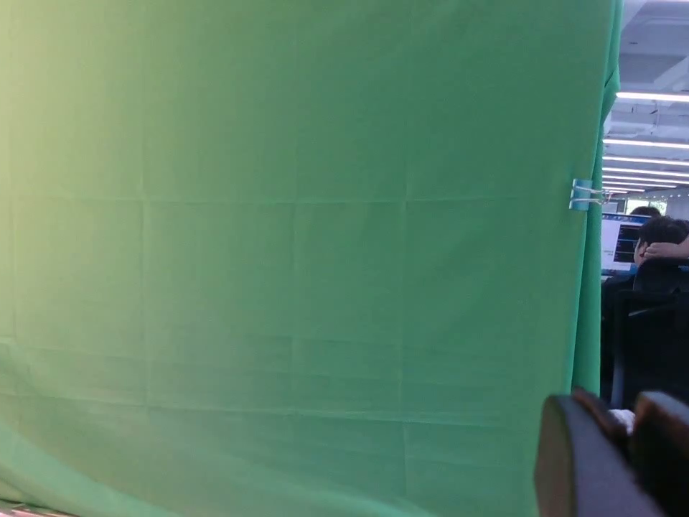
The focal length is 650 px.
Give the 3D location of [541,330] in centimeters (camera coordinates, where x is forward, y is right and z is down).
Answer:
(69.7, 21.3, 7.8)

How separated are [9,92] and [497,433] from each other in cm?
68.4

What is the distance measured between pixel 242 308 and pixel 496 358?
298mm

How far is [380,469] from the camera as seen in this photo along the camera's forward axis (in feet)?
2.519

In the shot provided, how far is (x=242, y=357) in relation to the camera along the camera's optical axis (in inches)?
30.84

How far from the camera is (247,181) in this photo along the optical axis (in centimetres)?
74.0

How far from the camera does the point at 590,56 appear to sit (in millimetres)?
641

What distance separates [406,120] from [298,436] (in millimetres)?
393

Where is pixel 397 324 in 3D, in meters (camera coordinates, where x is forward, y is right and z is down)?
(0.734, 0.061, 0.075)

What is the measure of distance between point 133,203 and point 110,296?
0.395 ft

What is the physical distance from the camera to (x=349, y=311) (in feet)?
2.439

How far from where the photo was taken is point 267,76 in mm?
714

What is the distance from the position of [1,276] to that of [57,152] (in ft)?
0.581

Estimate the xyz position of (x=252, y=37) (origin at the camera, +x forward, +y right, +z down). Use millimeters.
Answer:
(710, -99, -237)

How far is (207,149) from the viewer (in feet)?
2.436

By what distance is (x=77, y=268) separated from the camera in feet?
2.642

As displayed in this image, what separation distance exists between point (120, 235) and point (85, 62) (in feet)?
0.649

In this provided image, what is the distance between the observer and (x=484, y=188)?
0.684m
